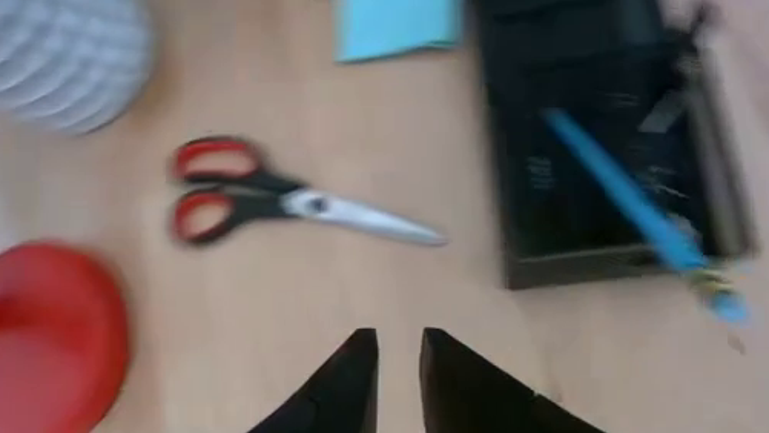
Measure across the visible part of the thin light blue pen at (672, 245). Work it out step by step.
Real size ≈ 14.4 cm
Edge pixels: (544, 112), (744, 320)
Apparent size = √((744 - 544)² + (320 - 112)²) = 289 px
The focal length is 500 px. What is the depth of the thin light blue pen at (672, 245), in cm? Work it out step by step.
Depth = focal length × real size / apparent size = 500 × 14.4 / 289 = 24.9 cm
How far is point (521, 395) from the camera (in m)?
0.074
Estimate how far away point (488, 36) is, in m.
0.292
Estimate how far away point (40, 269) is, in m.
0.340
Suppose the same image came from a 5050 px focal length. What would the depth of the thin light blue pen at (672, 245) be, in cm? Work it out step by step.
Depth = focal length × real size / apparent size = 5050 × 14.4 / 289 = 251.6 cm
